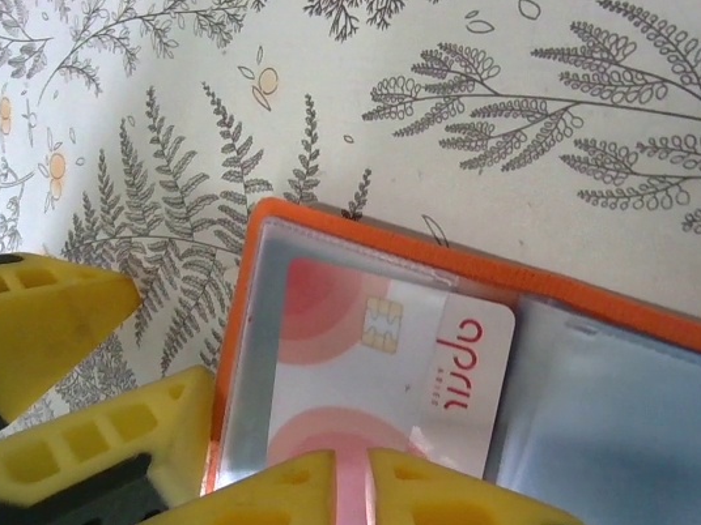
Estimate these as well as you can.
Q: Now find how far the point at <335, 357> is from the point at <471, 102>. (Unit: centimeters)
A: 6.5 cm
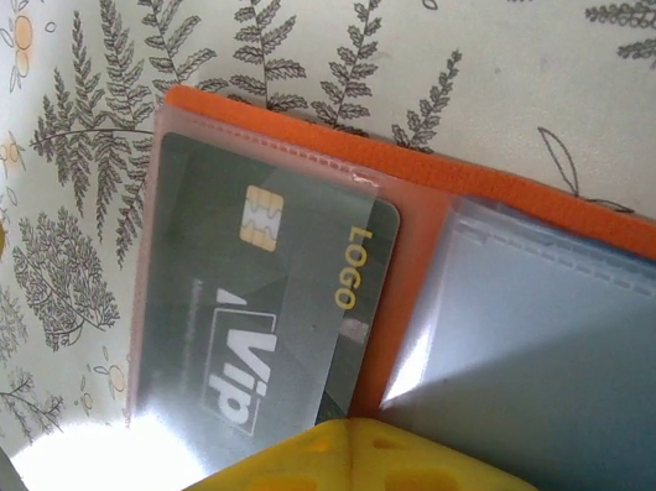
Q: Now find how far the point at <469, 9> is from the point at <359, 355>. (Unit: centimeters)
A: 6.2 cm
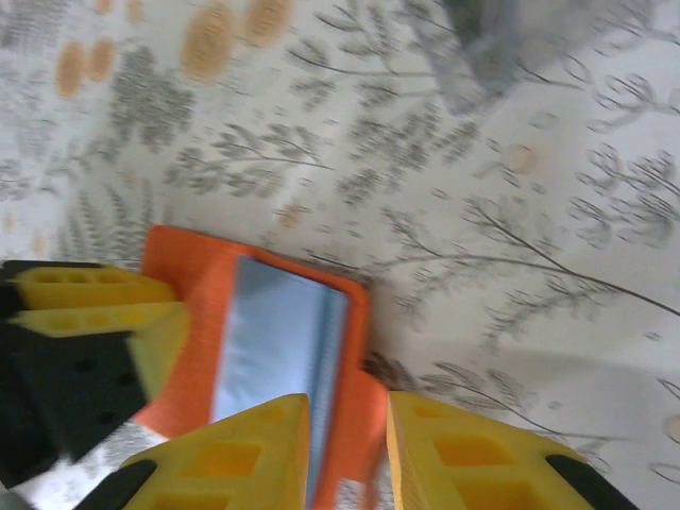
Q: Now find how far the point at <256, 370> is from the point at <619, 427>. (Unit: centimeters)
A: 12.8 cm
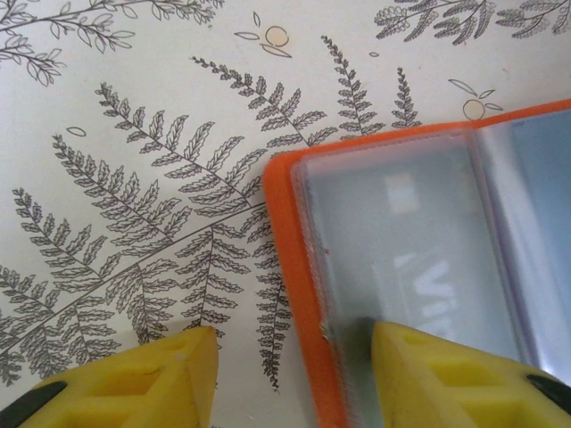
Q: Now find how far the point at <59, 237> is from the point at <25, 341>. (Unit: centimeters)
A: 2.9 cm
